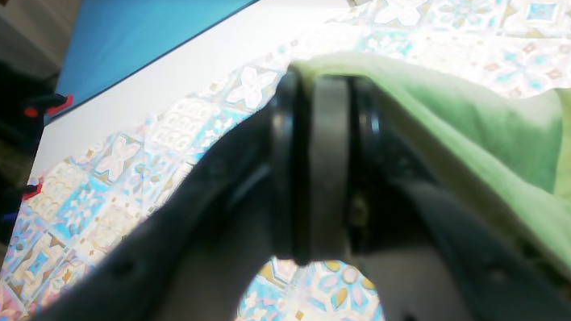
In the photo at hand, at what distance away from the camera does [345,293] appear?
415mm

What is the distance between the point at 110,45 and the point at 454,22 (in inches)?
31.09

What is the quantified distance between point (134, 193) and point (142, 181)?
0.067 ft

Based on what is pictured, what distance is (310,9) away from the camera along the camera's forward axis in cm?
70.0

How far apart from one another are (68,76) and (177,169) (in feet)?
1.85

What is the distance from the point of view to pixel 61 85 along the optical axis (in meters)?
1.02

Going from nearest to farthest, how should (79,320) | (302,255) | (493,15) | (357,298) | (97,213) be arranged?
(79,320) → (302,255) → (357,298) → (493,15) → (97,213)

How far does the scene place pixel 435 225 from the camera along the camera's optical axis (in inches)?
2.73

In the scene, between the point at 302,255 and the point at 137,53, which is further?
the point at 137,53

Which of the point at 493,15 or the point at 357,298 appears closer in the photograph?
the point at 357,298

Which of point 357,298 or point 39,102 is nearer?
point 357,298

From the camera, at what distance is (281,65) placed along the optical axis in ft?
2.16

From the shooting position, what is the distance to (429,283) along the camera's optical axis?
0.226 feet

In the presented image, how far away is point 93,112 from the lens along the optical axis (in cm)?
87.9

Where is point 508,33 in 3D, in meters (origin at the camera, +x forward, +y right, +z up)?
(0.474, 0.256, 0.145)

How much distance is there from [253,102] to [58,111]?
1.725ft

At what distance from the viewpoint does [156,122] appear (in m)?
0.74

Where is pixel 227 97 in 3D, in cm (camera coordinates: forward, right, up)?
(68.0, -8.7, 9.7)

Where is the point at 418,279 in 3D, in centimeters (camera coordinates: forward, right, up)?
(7.3, 2.2, -2.0)

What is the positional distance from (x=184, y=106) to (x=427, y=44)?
15.74 inches

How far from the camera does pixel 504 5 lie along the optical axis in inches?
19.60

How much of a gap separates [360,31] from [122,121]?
45.4 centimetres

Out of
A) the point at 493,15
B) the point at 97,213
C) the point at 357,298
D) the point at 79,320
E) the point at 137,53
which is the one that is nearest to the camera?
the point at 79,320
